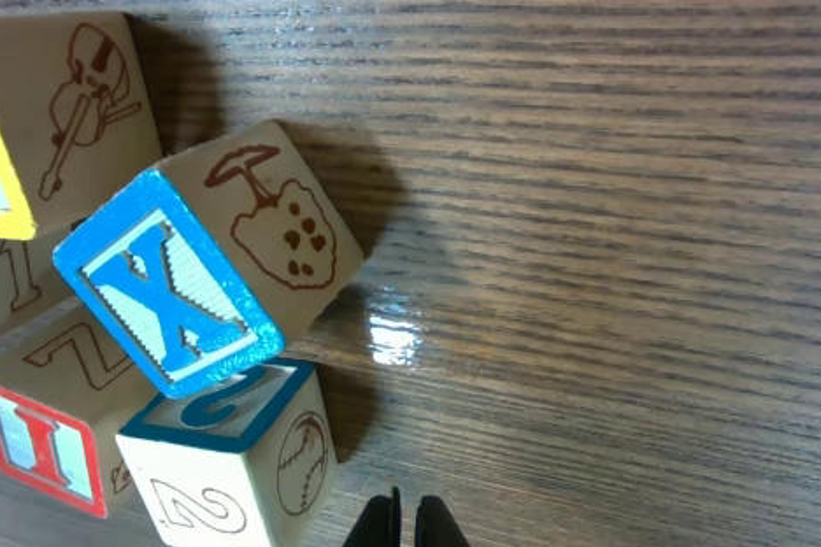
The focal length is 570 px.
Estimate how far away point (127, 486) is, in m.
0.123
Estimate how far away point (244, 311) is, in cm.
7.8
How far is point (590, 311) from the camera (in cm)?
9.5
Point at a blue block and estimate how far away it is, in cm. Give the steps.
Location: (141, 262)
Opposite edges: (101, 209), (229, 374)
Size in the image = sqrt((229 - 101)^2 + (374 - 209)^2) = 209 px
Real size ≈ 2.9 cm
Distance = focal length * real size / size in the image = 570 * 2.9 / 209 = 7.9 cm
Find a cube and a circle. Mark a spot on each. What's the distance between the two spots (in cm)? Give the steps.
Cube: at (227, 449), depth ≈ 9.9 cm
Circle: at (304, 449), depth ≈ 11.6 cm
Gap in the image plane ≈ 1.1 cm
Depth gap = 11.6 - 9.9 = 1.7 cm
Total distance = sqrt(gap in the image plane^2 + depth gap^2) = sqrt(1.1^2 + 1.7^2) = 2.0 cm
